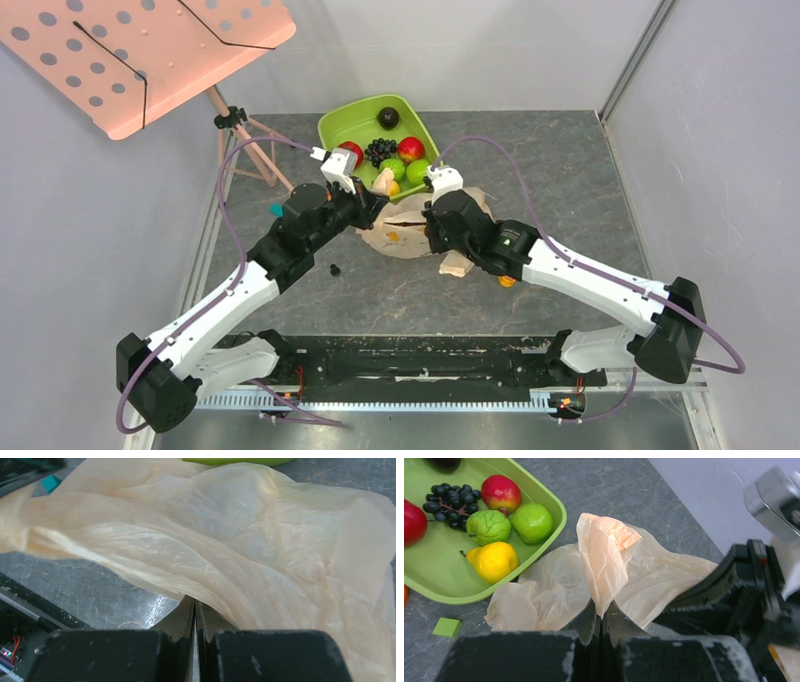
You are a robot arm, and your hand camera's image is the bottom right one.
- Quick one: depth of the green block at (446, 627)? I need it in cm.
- I'd say 29.7 centimetres.
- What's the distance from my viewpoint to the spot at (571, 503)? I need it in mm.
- The depth is 526 millimetres.
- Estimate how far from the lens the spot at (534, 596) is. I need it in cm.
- 26.0 centimetres or so.
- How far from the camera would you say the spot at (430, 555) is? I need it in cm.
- 34.7 centimetres or so.
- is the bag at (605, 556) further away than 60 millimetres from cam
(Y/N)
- Y.
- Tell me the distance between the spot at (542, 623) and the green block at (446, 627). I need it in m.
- About 0.174 metres, straight-line.
